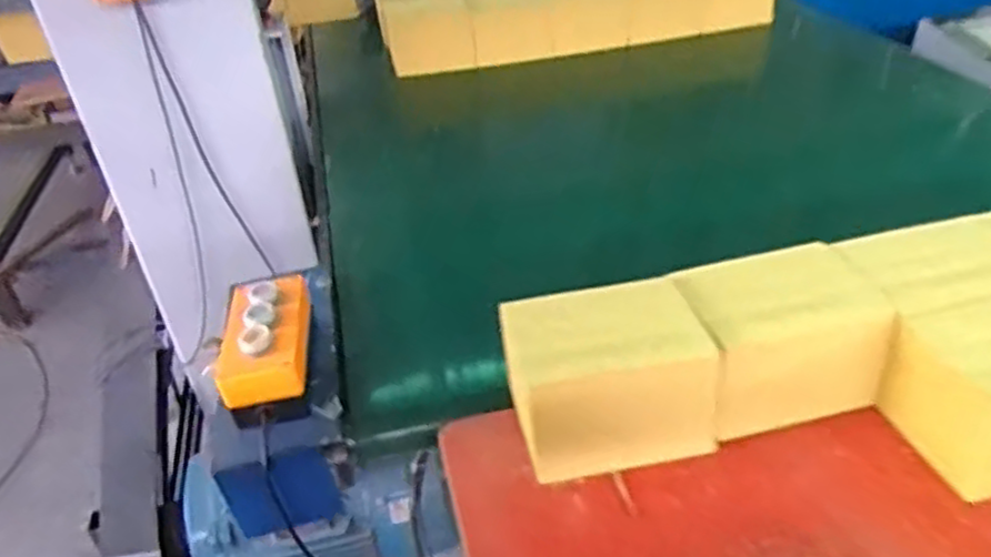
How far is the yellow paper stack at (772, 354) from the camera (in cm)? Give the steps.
Endpoints: (720, 355), (894, 313)
True span ≈ 16.7 cm
Apparent span = √((894 - 720)² + (355 - 313)²) = 179 px
Focal length ≈ 760 px
Distance from the camera = focal length · true span / apparent span = 760 · 16.7 / 179 = 70.9 cm
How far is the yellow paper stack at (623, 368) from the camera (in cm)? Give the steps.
Endpoints: (510, 395), (719, 359)
True span ≈ 19.1 cm
Apparent span = √((719 - 510)² + (395 - 359)²) = 212 px
Distance from the camera = focal length · true span / apparent span = 760 · 19.1 / 212 = 68.5 cm
